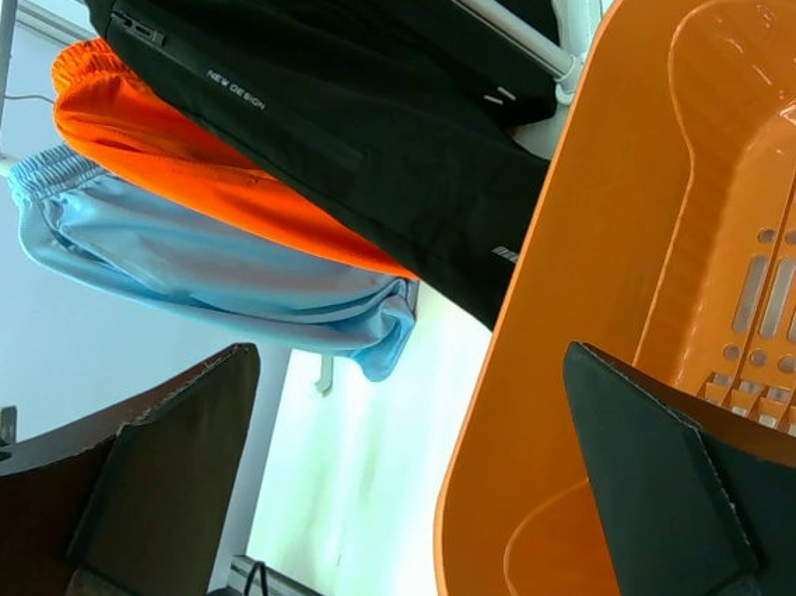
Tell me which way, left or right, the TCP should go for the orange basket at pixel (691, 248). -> Right
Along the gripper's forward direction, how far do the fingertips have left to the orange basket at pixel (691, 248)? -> 16.4 centimetres
